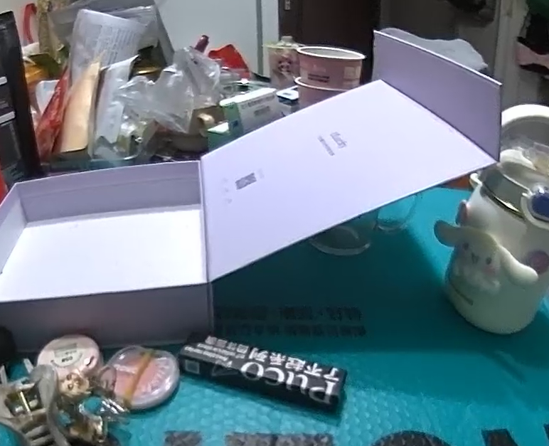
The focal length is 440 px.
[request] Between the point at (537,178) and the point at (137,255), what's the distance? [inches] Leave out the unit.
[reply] 14.3
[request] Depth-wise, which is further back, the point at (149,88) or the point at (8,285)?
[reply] point at (149,88)
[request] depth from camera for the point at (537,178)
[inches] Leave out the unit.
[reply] 11.3
